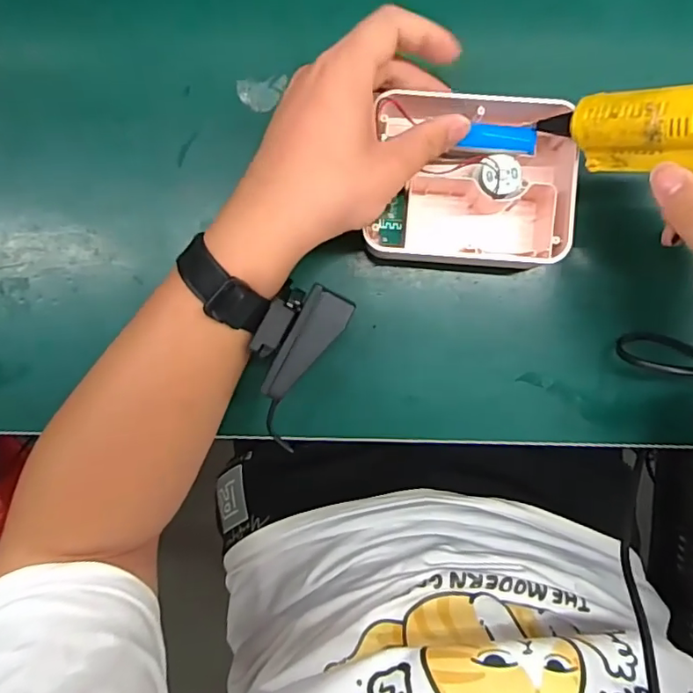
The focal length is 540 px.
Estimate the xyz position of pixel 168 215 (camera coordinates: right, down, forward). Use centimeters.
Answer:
(-12.3, -9.1, 37.6)

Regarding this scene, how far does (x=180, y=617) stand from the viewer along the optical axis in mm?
820

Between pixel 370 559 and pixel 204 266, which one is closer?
pixel 204 266

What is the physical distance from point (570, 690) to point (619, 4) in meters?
0.432

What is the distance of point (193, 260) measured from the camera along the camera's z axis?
29.6cm

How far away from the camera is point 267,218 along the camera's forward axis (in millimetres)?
281

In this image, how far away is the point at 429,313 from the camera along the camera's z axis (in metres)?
0.382

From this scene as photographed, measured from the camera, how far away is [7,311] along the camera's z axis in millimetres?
381

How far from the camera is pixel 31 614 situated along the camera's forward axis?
291mm

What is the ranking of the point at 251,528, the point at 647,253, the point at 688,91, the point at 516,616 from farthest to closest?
the point at 251,528
the point at 516,616
the point at 647,253
the point at 688,91

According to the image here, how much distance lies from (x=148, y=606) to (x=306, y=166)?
0.924 ft

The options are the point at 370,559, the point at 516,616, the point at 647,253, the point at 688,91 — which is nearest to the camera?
the point at 688,91

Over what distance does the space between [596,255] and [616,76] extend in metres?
0.118

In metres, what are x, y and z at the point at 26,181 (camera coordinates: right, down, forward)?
(-0.224, -0.116, 0.381)

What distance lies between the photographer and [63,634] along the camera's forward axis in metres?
0.294

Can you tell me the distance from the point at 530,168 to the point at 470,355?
0.432 ft

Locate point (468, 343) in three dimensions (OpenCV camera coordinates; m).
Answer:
(0.086, -0.002, 0.383)

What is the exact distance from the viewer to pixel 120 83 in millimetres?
375

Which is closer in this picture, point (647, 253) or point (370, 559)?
point (647, 253)

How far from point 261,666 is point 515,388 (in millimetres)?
312

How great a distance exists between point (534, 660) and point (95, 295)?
1.226 feet

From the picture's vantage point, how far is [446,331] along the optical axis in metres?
0.383

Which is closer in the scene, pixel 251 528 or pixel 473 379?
pixel 473 379
